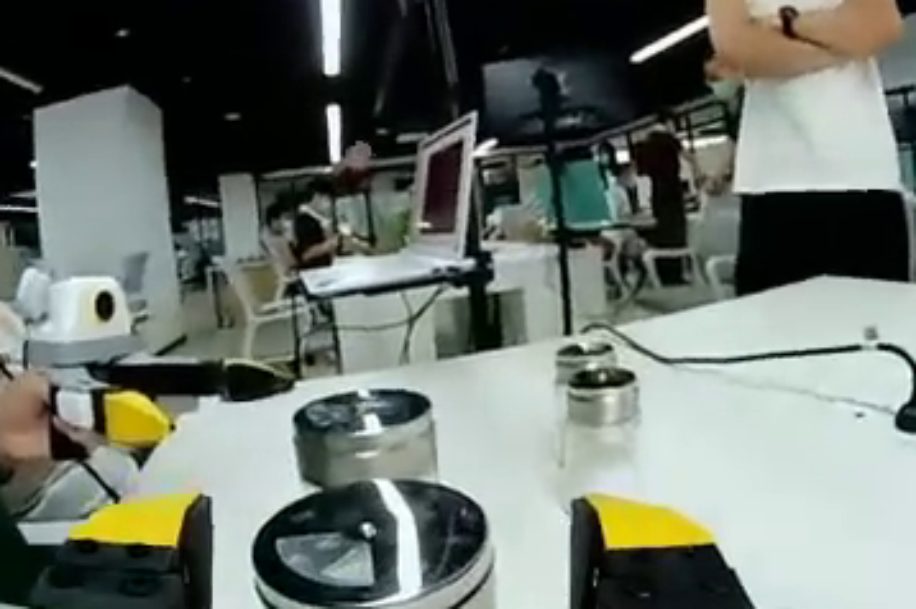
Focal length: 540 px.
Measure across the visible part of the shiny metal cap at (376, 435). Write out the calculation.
True size: about 5.2 cm
Endpoints: (294, 444), (434, 430)
Size in pixels = sqrt((434 - 294)^2 + (444 - 430)^2) = 141 px
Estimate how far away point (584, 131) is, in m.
2.06
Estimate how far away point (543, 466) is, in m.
0.38
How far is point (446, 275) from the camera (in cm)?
83.5
